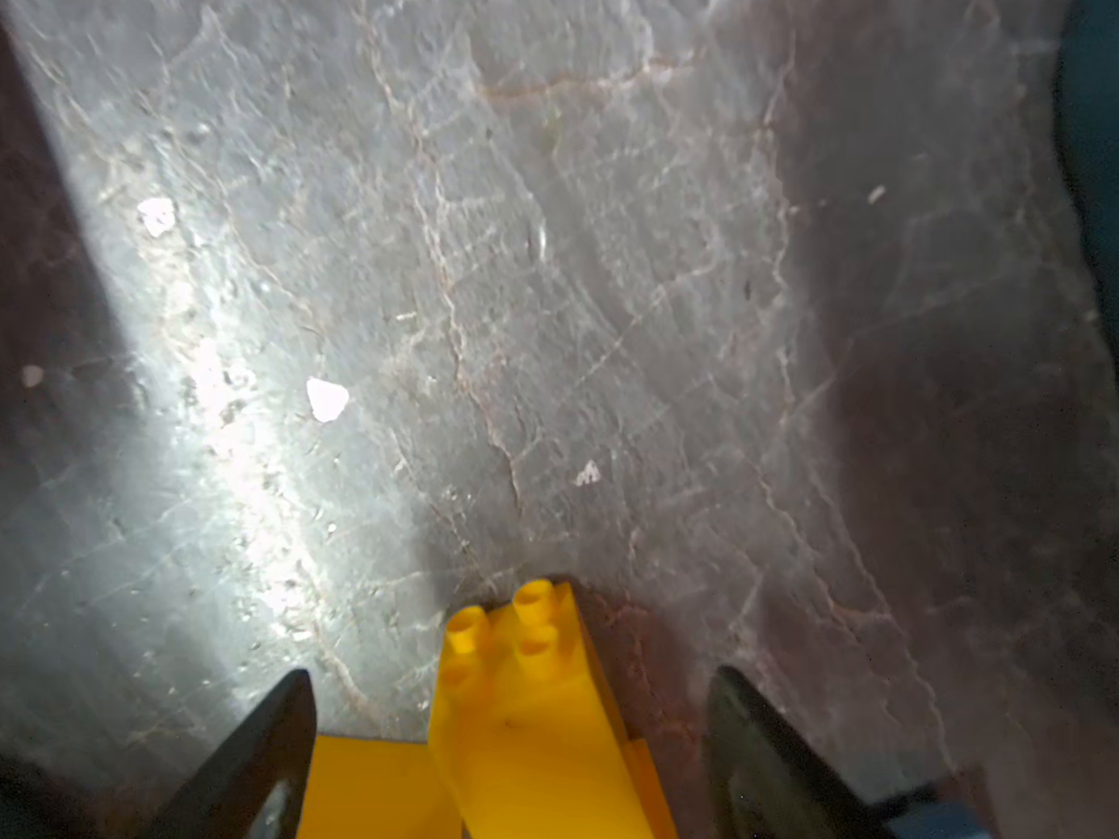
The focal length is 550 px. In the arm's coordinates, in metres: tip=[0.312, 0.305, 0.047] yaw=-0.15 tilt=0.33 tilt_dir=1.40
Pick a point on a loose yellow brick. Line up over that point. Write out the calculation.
Loose yellow brick: at (534, 723)
Where the gripper would land: (494, 673)
Gap right in the image: about 0.008 m
Gap up in the image: about -0.007 m
Image right, in the arm's axes = (cos(yaw), sin(yaw)) = (cos(-0.15), sin(-0.15)) = (0.989, -0.149)
Image up, in the arm's axes = (-sin(yaw), cos(yaw)) = (0.149, 0.989)
Move = gap right * image right + gap up * image up = 0.008 * (0.989, -0.149) + (-0.007) * (0.149, 0.989) = (0.007, -0.008) m
Target = tip + move = (0.312, 0.305) + (0.007, -0.008) = (0.319, 0.297) m
Length of the move = sqrt(0.007^2 + (-0.008)^2) = 0.011 m
Already lined up (within 0.02 m)? 0.011 < 0.02, so yes
